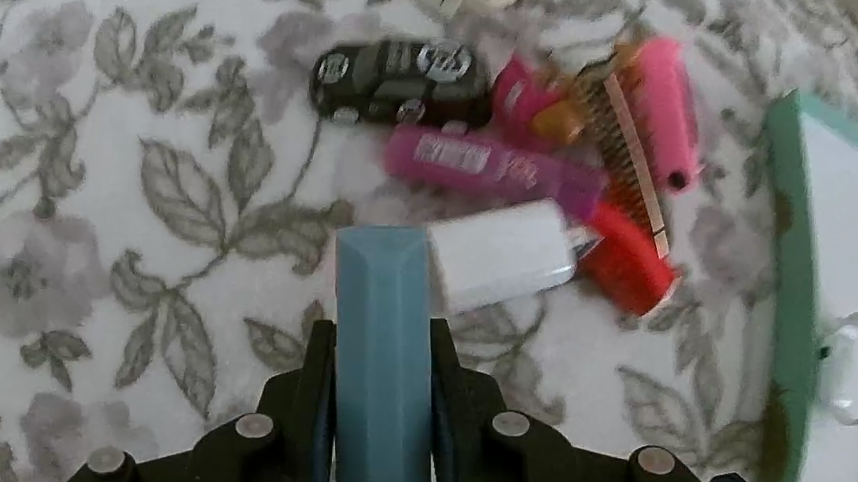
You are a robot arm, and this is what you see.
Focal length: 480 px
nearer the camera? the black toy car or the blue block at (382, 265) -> blue block
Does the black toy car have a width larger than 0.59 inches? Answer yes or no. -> yes
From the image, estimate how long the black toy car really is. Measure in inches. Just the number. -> 2.8
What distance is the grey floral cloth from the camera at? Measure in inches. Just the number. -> 7.0
